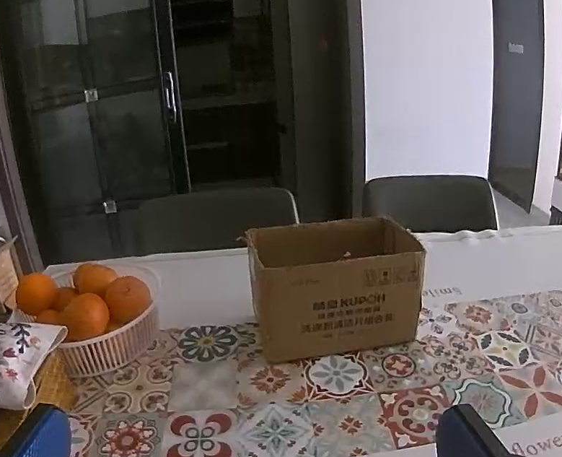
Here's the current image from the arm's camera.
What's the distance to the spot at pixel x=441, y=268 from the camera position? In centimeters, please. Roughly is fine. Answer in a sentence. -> The distance from the camera to the spot at pixel x=441, y=268 is 85 cm.
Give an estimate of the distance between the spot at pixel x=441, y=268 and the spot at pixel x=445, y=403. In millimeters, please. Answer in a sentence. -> The straight-line distance between the spot at pixel x=441, y=268 and the spot at pixel x=445, y=403 is 385 mm.
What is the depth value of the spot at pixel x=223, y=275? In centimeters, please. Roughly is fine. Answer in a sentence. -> The spot at pixel x=223, y=275 appears at a camera distance of 87 cm.
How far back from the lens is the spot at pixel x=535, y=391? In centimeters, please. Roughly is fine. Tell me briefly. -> The spot at pixel x=535, y=391 sits 52 cm from the camera.
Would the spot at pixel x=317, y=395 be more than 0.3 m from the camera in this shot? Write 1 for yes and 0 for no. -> 1
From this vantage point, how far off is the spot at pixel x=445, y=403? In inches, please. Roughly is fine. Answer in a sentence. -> The z-distance from the camera to the spot at pixel x=445, y=403 is 20 in.
